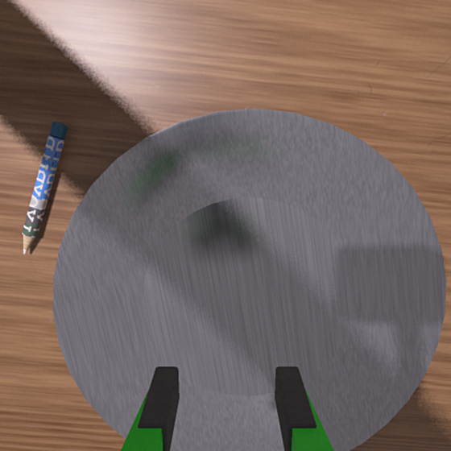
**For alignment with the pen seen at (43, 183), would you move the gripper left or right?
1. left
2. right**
1

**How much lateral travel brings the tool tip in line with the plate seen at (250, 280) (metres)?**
0.016 metres right

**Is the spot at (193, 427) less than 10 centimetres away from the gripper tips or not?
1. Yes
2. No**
2

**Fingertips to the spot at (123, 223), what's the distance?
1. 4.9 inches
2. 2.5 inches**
1

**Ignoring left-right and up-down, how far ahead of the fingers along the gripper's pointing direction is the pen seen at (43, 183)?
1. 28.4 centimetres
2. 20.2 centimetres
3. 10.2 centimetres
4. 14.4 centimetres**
3

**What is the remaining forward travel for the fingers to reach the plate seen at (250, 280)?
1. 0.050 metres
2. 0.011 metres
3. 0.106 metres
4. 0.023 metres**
3

